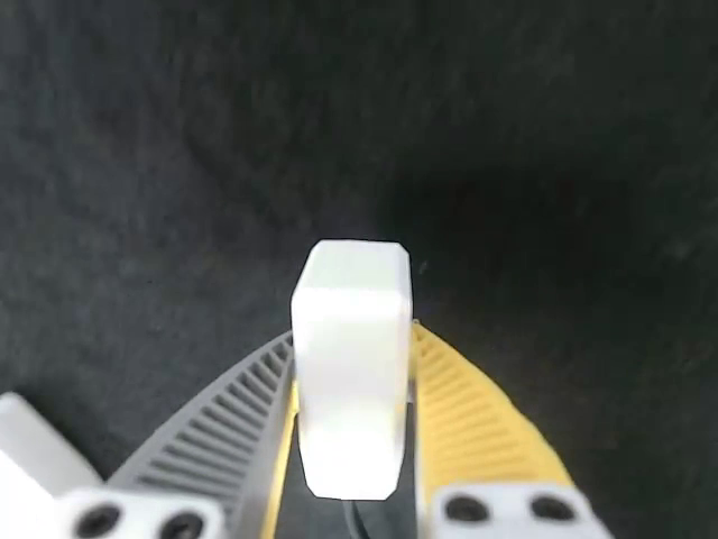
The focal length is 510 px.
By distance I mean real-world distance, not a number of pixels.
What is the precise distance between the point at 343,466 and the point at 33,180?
0.108 metres

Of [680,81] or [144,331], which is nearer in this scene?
[680,81]

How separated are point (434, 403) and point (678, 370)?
0.269ft

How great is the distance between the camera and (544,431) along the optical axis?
0.484 feet

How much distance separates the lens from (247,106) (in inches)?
4.90

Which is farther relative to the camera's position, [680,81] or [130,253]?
[130,253]

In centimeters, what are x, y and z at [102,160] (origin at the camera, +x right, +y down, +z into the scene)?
(-6.3, -2.7, 13.2)

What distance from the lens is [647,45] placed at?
0.113 m

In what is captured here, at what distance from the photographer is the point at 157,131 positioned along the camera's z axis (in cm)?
12.9

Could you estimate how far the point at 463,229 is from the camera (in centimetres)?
13.0

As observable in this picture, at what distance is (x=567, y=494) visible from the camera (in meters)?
0.075

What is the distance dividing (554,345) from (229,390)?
88 millimetres

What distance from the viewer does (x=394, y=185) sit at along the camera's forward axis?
0.128m

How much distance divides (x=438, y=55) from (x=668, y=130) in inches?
2.20

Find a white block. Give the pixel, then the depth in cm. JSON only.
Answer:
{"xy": [350, 372], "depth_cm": 10.2}

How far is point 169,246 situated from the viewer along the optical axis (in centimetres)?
13.9

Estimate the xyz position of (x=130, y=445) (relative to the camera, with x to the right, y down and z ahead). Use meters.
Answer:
(-0.068, 0.057, 0.162)
